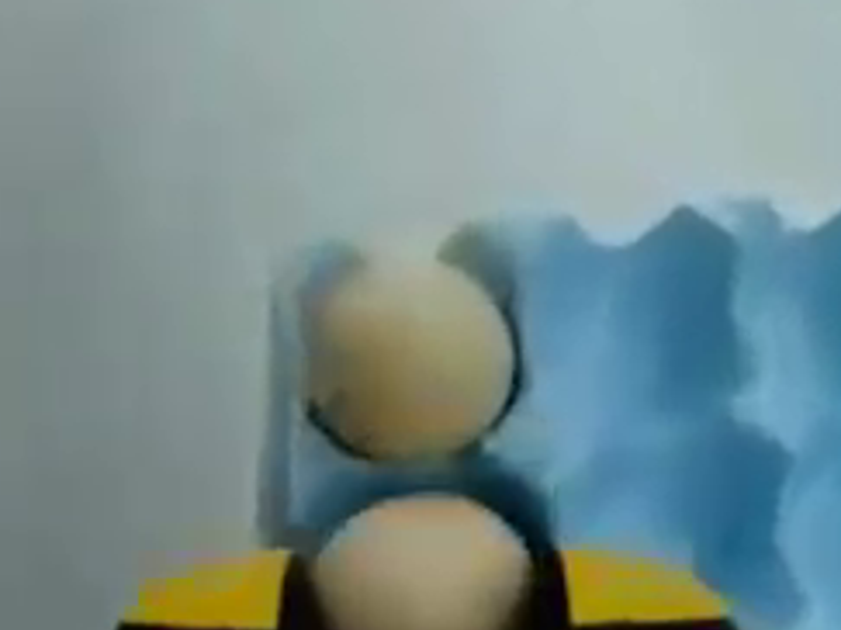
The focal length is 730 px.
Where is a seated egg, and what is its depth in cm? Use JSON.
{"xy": [410, 354], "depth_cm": 12.4}
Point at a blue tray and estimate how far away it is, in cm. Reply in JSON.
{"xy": [832, 434], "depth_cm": 13.2}
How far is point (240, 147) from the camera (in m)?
0.210
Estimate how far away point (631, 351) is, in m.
0.153
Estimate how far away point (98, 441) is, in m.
0.169
